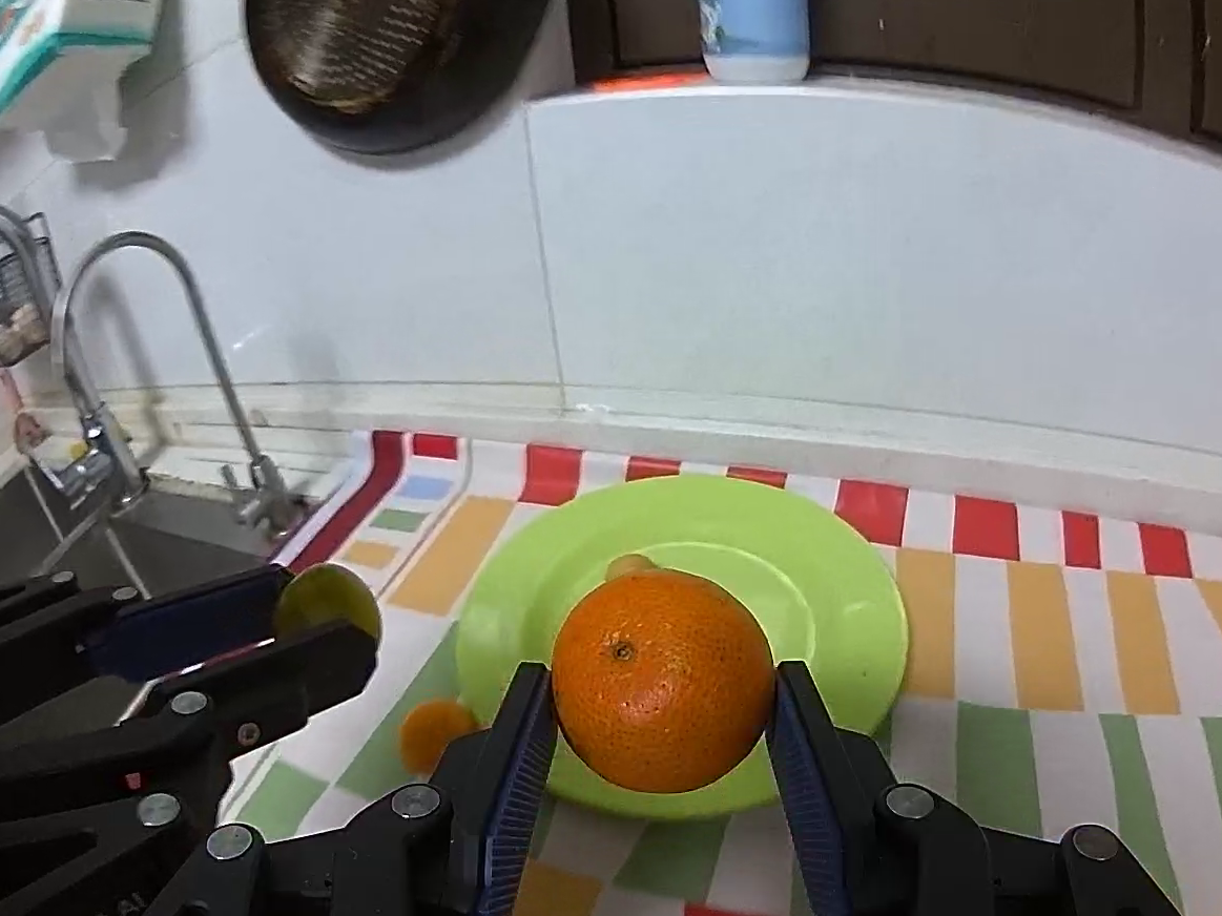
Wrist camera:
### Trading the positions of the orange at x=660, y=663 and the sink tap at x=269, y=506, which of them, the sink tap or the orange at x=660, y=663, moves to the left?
the orange

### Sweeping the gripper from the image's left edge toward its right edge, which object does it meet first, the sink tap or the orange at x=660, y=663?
the sink tap

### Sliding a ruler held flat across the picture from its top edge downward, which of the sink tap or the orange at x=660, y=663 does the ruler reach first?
the sink tap

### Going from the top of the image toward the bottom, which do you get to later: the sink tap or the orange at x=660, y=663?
the orange

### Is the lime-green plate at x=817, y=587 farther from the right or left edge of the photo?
left

